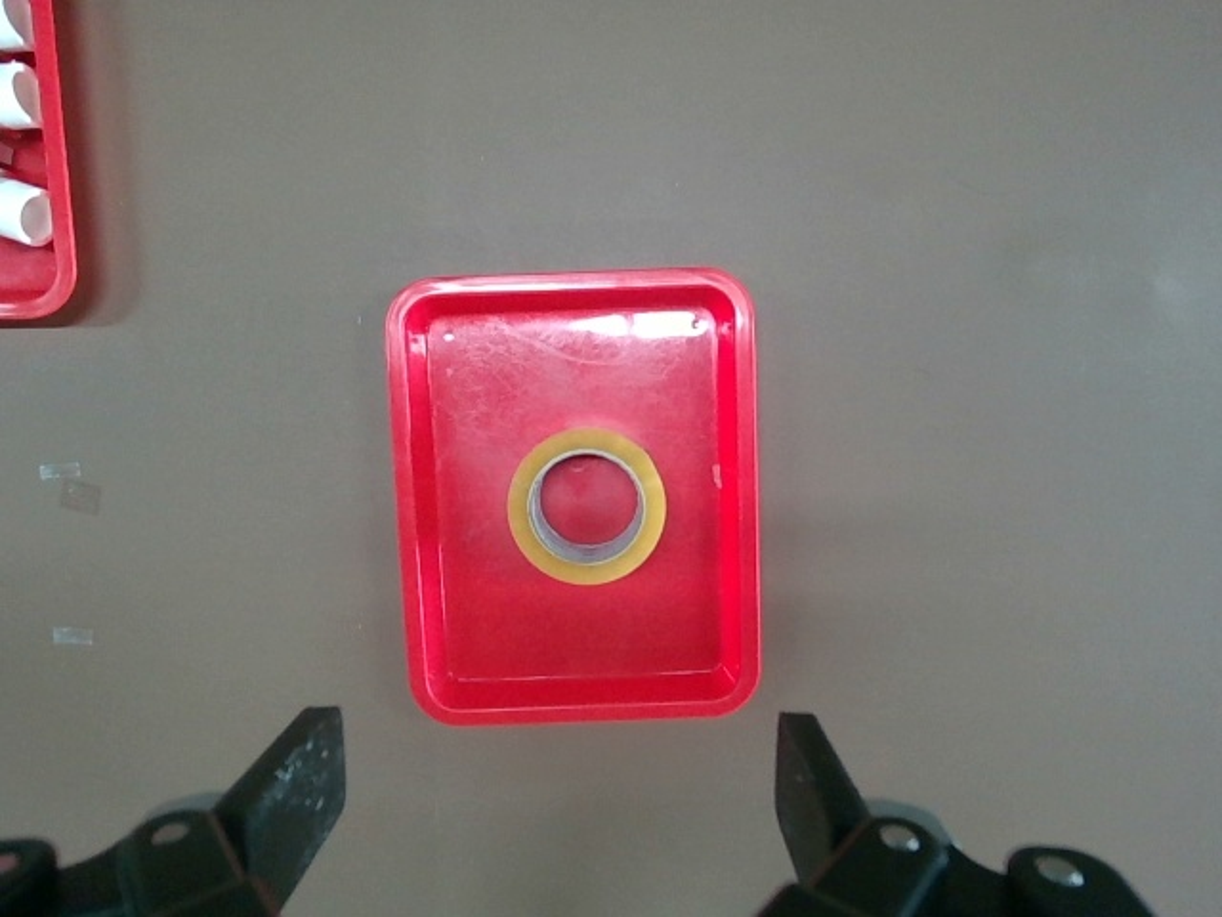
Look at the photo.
Prompt: What does the tray at (x=421, y=572) measure across? A rough figure will do. Spell it out.
Response: Two hundred sixty-eight millimetres.

Prompt: Where along the depth axis is the tray at (x=421, y=572), counting from the camera? A rough figure will do. Spell it out.
Response: Five hundred fifty-eight millimetres.

